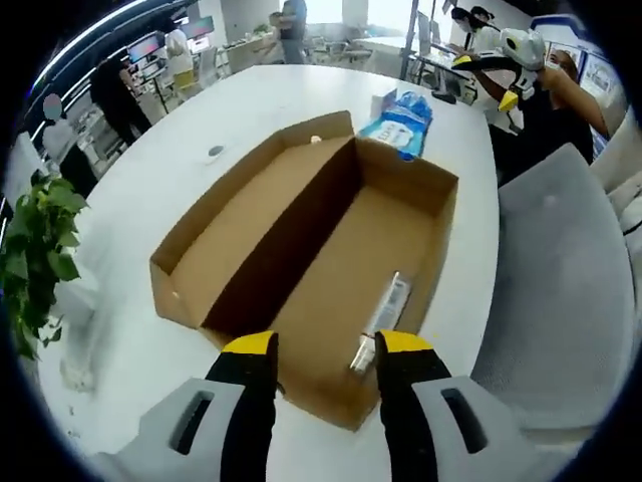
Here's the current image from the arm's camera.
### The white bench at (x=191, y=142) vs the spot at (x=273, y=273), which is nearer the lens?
the spot at (x=273, y=273)

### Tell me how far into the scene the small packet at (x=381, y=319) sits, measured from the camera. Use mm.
203 mm

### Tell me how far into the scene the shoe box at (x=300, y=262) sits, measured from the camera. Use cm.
26.2 cm

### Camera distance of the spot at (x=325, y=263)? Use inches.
10.5 in

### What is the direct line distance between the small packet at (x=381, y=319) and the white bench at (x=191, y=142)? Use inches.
23.6 in

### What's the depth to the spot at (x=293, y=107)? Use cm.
48.6 cm

